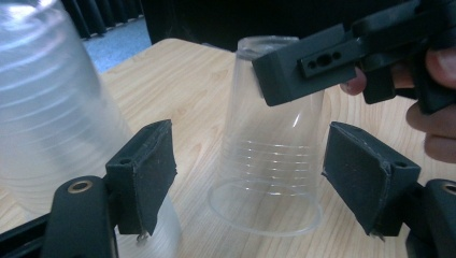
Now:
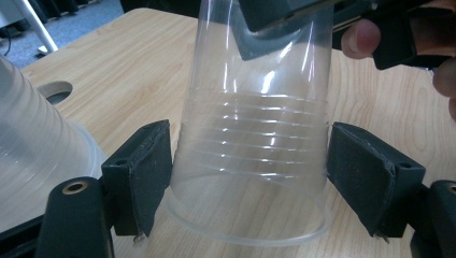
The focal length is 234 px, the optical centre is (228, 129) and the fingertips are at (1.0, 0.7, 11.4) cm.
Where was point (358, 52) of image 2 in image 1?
[351, 89]
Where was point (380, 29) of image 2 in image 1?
[366, 75]
